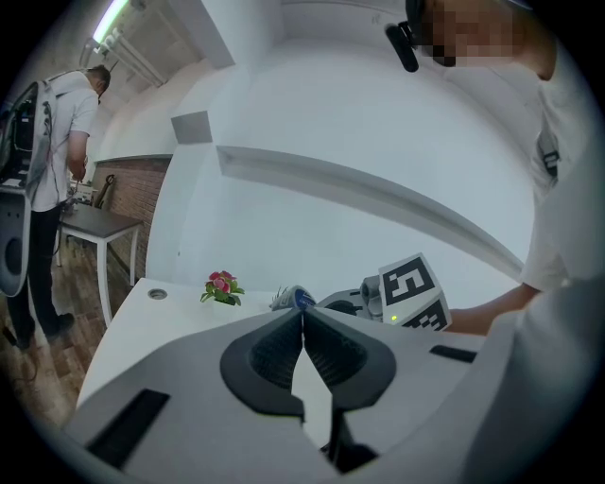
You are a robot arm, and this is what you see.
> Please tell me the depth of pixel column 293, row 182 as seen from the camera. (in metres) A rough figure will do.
0.85 metres
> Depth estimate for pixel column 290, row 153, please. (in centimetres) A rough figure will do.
69 centimetres
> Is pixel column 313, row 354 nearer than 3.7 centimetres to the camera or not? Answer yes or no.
no
